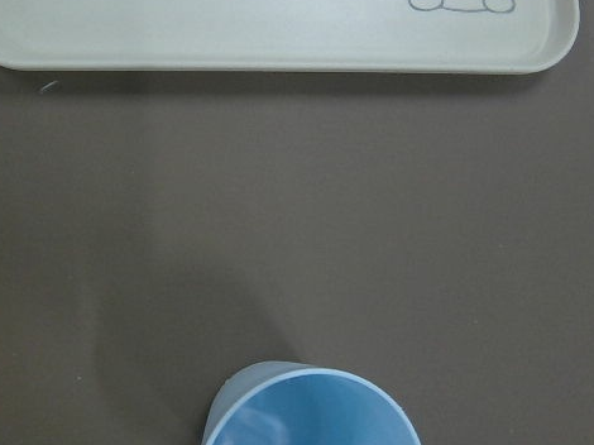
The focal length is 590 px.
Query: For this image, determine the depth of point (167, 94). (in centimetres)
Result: around 27.1 cm
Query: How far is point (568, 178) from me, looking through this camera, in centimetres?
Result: around 31.5 cm
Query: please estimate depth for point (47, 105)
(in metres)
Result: around 0.258 m
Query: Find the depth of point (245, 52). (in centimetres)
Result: around 27.9 cm
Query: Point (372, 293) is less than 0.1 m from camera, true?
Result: no
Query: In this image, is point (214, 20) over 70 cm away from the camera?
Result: no
